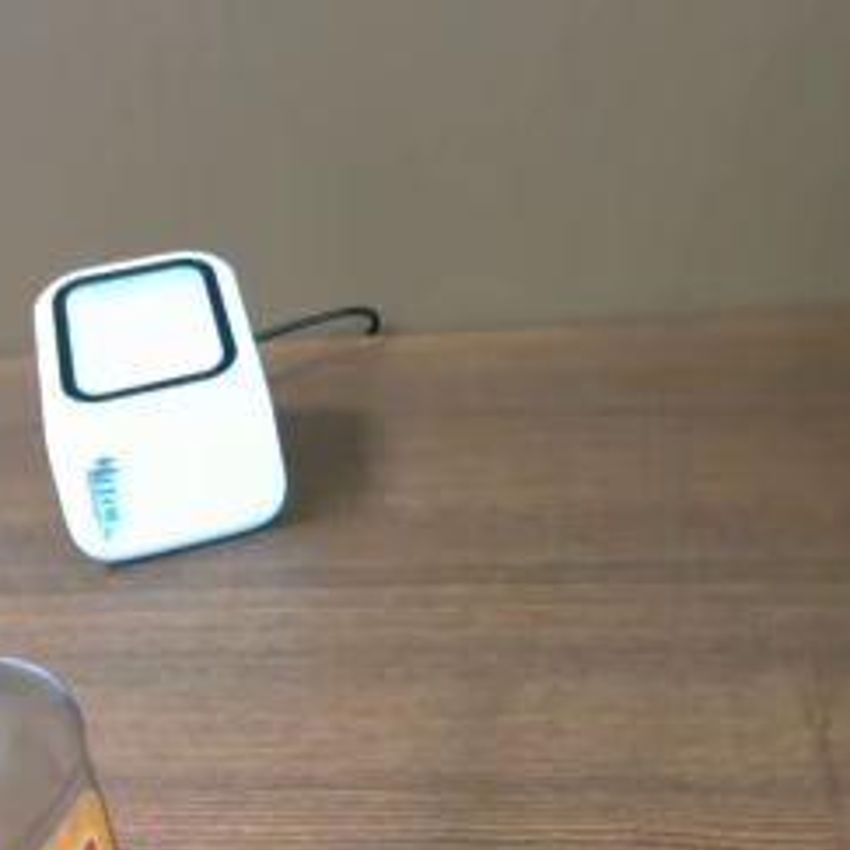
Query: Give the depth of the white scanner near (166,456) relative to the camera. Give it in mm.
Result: Around 450 mm
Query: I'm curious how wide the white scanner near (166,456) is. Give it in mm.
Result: Around 87 mm
